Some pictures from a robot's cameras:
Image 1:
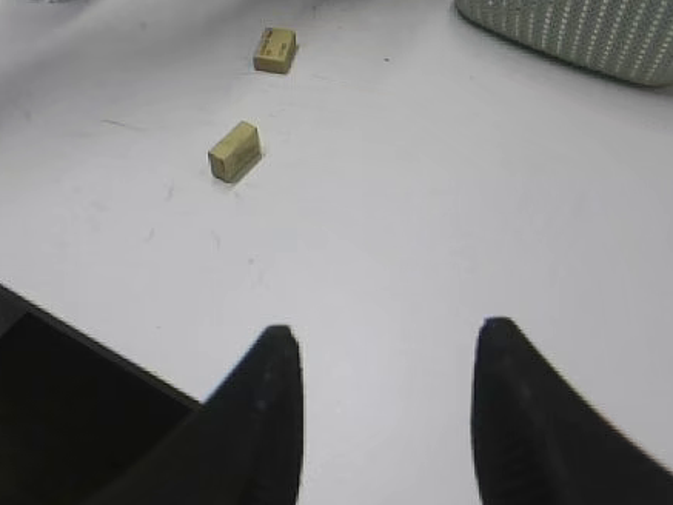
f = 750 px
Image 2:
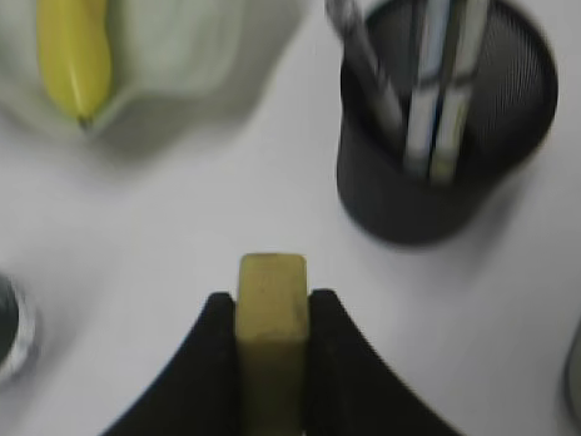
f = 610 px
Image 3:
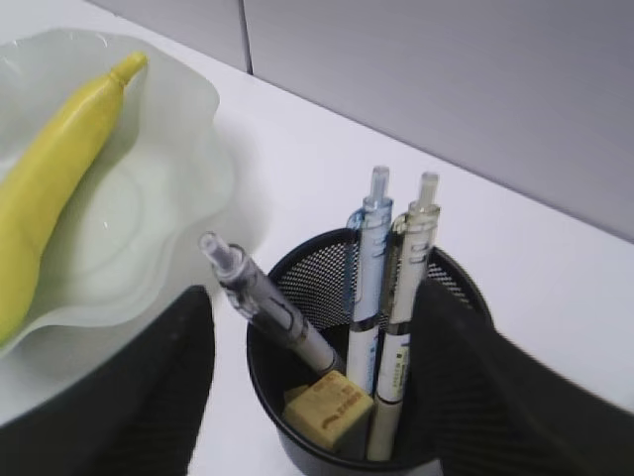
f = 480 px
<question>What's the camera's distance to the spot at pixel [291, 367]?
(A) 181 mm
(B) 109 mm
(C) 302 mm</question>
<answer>(A)</answer>
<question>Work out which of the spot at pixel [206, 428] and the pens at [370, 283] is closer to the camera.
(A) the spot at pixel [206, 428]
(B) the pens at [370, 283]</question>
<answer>(B)</answer>
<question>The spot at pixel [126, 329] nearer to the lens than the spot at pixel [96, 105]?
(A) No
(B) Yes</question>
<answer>(B)</answer>
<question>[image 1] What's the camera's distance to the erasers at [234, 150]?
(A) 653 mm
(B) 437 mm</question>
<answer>(B)</answer>
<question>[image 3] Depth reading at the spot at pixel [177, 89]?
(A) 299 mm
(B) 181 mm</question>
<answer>(A)</answer>
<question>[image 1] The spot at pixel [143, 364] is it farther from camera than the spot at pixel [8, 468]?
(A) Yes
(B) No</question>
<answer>(B)</answer>
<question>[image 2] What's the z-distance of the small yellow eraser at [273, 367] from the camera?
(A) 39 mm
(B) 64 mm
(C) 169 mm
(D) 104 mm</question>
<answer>(D)</answer>
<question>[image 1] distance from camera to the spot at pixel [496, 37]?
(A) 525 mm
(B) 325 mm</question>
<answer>(A)</answer>
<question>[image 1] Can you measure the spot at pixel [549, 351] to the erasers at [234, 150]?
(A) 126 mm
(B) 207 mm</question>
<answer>(B)</answer>
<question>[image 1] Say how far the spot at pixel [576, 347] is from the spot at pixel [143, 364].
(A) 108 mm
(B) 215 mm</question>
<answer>(B)</answer>
